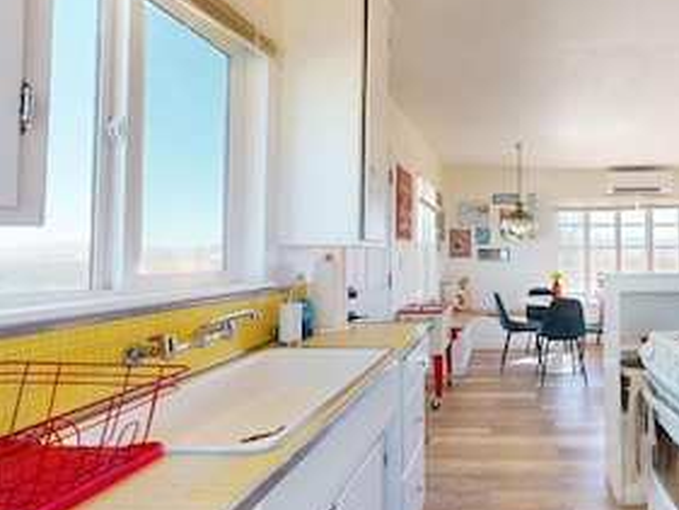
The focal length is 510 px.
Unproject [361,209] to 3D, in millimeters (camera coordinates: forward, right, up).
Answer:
(2251, 139, 201)

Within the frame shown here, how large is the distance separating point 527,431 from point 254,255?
222cm

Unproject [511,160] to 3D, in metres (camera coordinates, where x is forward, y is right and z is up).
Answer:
(6.10, 2.23, 1.21)

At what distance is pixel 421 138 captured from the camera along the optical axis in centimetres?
518

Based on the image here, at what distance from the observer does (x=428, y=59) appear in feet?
10.4

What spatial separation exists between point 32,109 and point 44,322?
20.0 inches

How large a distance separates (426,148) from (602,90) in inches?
92.3

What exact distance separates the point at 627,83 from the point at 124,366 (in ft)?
11.2

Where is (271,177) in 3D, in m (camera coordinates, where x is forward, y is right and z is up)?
(2.27, -0.22, 0.32)

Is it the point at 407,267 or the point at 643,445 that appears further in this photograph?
the point at 407,267

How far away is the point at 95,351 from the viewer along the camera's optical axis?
1390 mm

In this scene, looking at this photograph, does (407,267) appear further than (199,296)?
Yes

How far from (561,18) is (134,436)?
251 centimetres

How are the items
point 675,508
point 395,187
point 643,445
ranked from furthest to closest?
point 395,187 > point 643,445 > point 675,508

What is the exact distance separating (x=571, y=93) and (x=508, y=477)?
272 cm

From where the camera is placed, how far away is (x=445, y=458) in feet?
9.71

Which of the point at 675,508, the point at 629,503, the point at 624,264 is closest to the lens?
the point at 675,508

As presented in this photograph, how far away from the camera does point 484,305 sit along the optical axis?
6.70 m

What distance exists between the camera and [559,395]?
4002 millimetres

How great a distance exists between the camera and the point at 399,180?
426 cm

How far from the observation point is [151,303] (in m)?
1.60

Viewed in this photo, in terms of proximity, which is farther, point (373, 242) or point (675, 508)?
point (373, 242)

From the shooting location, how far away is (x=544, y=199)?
6.45m
